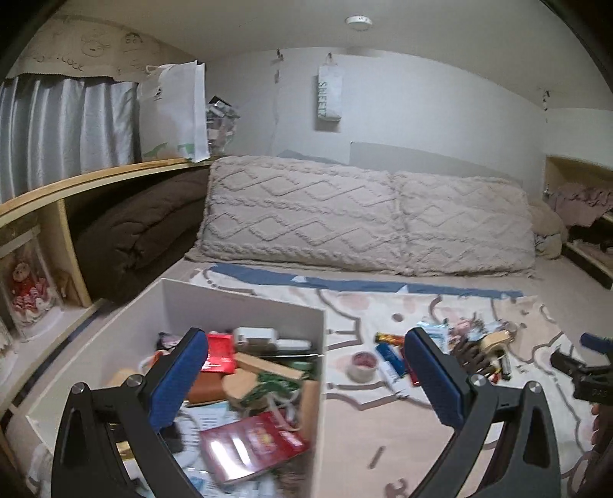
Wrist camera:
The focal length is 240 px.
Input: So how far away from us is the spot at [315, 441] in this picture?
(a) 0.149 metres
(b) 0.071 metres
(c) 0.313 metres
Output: a
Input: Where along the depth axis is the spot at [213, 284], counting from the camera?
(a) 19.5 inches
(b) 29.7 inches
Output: a
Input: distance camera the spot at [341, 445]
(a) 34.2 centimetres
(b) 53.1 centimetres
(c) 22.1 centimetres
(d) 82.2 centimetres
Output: c
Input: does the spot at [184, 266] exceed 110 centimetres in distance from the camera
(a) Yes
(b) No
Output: b
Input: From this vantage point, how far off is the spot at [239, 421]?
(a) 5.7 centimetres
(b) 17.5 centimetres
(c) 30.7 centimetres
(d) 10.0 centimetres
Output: b
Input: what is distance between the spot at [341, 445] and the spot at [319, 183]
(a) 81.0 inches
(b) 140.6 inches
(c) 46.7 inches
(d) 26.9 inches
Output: d
